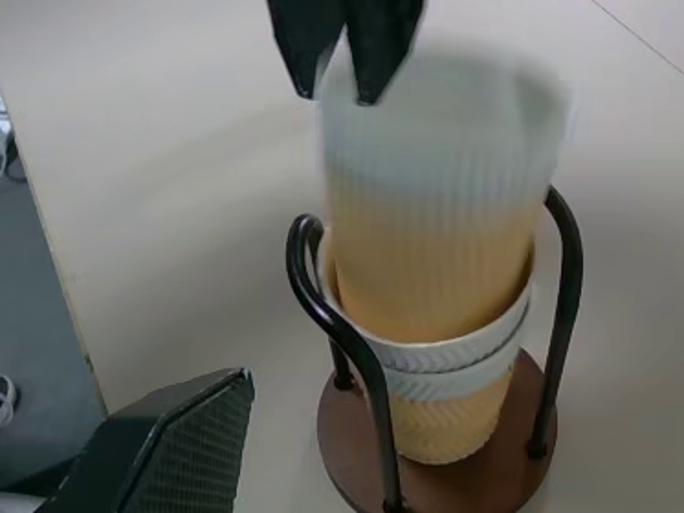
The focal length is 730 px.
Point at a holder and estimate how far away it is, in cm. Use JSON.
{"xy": [466, 497], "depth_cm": 29.0}
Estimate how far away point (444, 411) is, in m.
0.247
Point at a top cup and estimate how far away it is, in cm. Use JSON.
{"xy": [437, 173], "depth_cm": 17.4}
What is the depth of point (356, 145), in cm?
17.6
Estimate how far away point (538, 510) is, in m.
0.296
